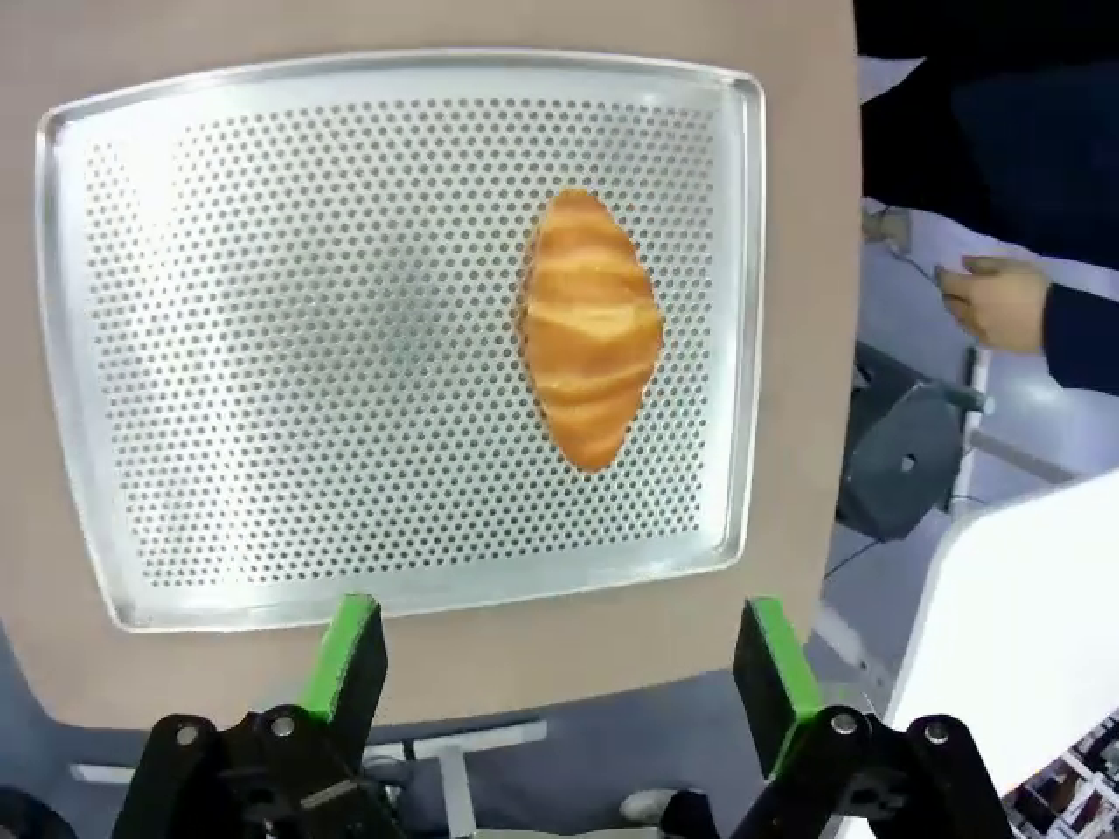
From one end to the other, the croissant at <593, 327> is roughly 12.7 cm.
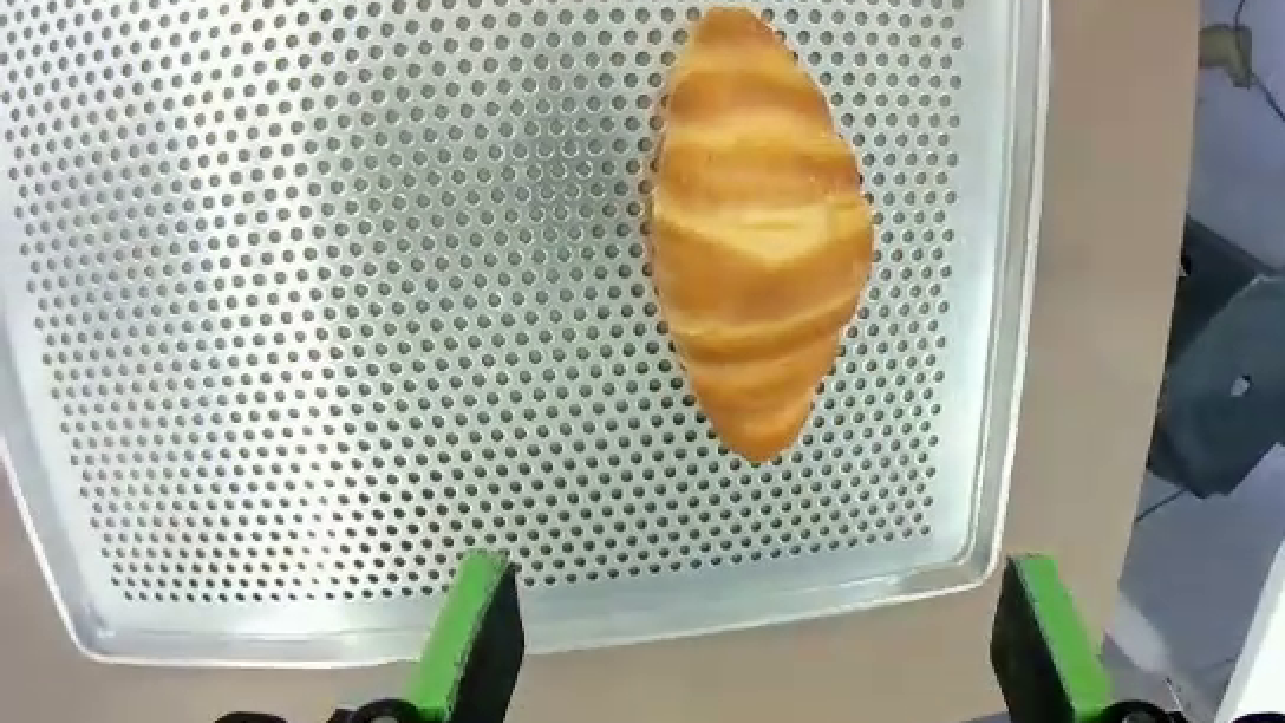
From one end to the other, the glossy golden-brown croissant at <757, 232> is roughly 14.2 cm.
